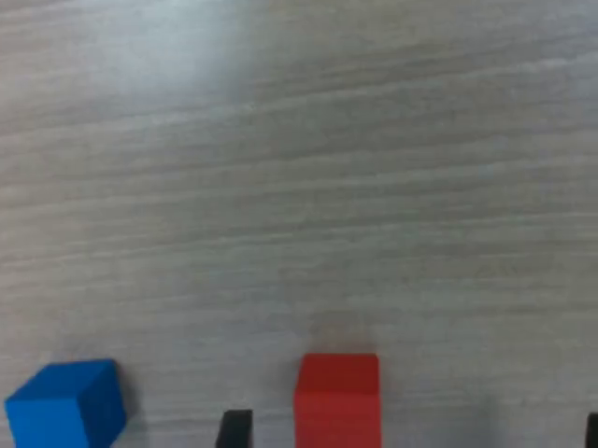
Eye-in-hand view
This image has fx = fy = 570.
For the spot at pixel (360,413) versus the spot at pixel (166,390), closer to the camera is the spot at pixel (360,413).
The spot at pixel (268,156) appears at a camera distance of 176 millimetres.
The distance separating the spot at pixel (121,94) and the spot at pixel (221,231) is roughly 52 millimetres.
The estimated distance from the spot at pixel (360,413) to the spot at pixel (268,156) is 81 millimetres.
